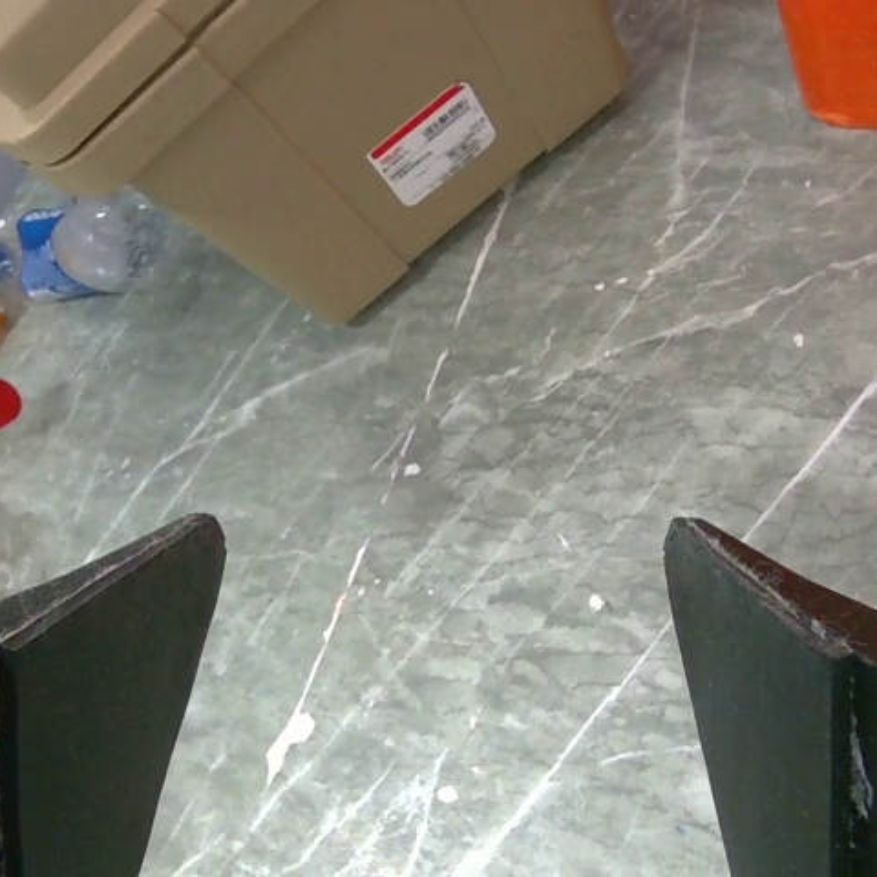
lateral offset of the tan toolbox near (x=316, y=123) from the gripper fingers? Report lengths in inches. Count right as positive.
-2.3
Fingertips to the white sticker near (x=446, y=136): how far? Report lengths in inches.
10.3
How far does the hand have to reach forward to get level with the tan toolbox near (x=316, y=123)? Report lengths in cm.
22.3
